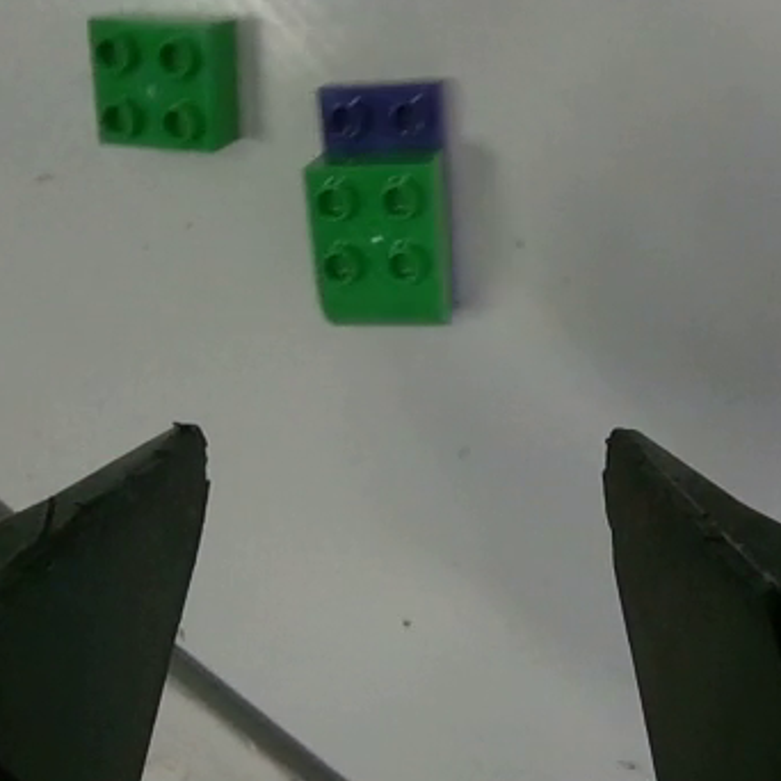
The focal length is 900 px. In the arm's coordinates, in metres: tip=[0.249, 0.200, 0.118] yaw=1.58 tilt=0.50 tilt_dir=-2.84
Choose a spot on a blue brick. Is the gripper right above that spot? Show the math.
Blue brick: at (382, 117)
Where the gripper would land: (479, 254)
Error right in the picture ≈ -0.025 m
Error up in the picture ≈ 0.038 m
Picture right, in the arm's axes = (cos(yaw), sin(yaw)) = (cos(1.58), sin(1.58)) = (-0.009, 1.000)
Picture up, in the arm's axes = (-sin(yaw), cos(yaw)) = (-1.000, -0.009)
Move = error right × picture right + error up × picture up = -0.025 × (-0.009, 1.000) + 0.038 × (-1.000, -0.009) = (-0.038, -0.025) m
Goal = tip + move = (0.249, 0.200) + (-0.038, -0.025) = (0.211, 0.175) m
Length of the move = √((-0.038)² + (-0.025)²) = 0.045 m
Lined up (within 0.02 m)? 0.045 ≥ 0.02, so no
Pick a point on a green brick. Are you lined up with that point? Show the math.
Green brick: at (377, 213)
Where the gripper would land: (479, 254)
Error right in the picture ≈ -0.022 m
Error up in the picture ≈ 0.018 m
Picture right, in the arm's axes = (cos(yaw), sin(yaw)) = (cos(1.58), sin(1.58)) = (-0.009, 1.000)
Picture up, in the arm's axes = (-sin(yaw), cos(yaw)) = (-1.000, -0.009)
Move = error right × picture right + error up × picture up = -0.022 × (-0.009, 1.000) + 0.018 × (-1.000, -0.009) = (-0.018, -0.022) m
Goal = tip + move = (0.249, 0.200) + (-0.018, -0.022) = (0.231, 0.178) m
Length of the move = √((-0.018)² + (-0.022)²) = 0.028 m
Lined up (within 0.02 m)? 0.028 ≥ 0.02, so no
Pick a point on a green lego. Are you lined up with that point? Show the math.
Green lego: at (165, 71)
Where the gripper would land: (479, 254)
Error right in the picture ≈ -0.075 m
Error up in the picture ≈ 0.050 m
Picture right, in the arm's axes = (cos(yaw), sin(yaw)) = (cos(1.58), sin(1.58)) = (-0.009, 1.000)
Picture up, in the arm's axes = (-sin(yaw), cos(yaw)) = (-1.000, -0.009)
Move = error right × picture right + error up × picture up = -0.075 × (-0.009, 1.000) + 0.050 × (-1.000, -0.009) = (-0.049, -0.075) m
Goal = tip + move = (0.249, 0.200) + (-0.049, -0.075) = (0.200, 0.125) m
Length of the move = √((-0.049)² + (-0.075)²) = 0.090 m
Lined up (within 0.02 m)? 0.090 ≥ 0.02, so no
